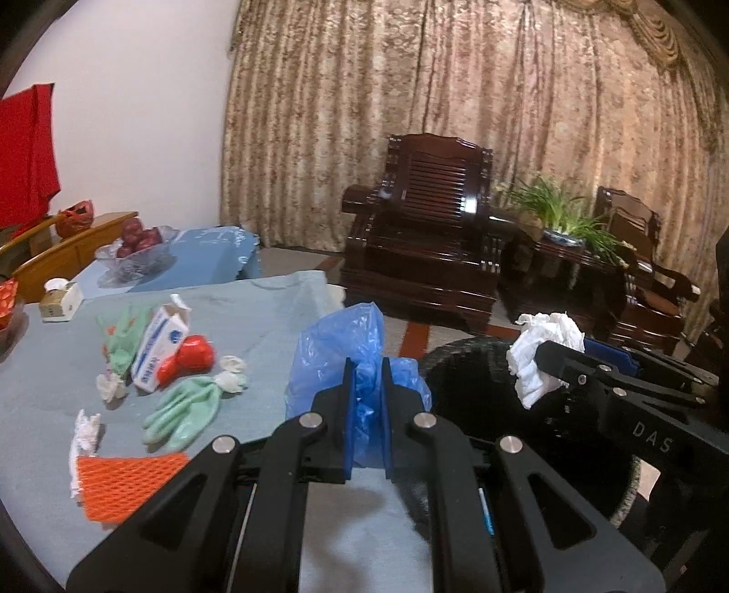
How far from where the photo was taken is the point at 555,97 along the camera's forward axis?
1.257 m

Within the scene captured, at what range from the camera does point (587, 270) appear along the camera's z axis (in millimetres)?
1479

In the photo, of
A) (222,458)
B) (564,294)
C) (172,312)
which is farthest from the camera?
(564,294)

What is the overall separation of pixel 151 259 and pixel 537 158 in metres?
2.153

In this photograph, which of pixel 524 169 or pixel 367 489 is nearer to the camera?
pixel 367 489

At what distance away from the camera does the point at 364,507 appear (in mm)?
192

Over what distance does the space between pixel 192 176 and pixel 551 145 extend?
2.764 meters

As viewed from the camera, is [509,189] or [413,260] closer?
[413,260]

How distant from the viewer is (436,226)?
1717 mm

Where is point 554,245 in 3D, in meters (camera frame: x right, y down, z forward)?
(1.009, -0.291, 1.247)

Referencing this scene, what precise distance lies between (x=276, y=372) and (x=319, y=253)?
1960 millimetres

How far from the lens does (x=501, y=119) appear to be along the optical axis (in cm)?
150.7

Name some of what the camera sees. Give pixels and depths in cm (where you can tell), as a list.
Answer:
- bench (254, 328): 41.3 cm
- orange foam mesh sleeve (128, 483)
- dark lacquered slat-back armchair (428, 218): 171.4 cm
- glossy red wrapper (191, 358): 29.6 cm

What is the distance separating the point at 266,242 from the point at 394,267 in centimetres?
147.9

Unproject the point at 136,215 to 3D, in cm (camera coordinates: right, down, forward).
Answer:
(-124.0, -45.2, 107.1)

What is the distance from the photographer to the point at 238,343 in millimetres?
376

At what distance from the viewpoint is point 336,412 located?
0.268 ft

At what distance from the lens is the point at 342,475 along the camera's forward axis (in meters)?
0.061
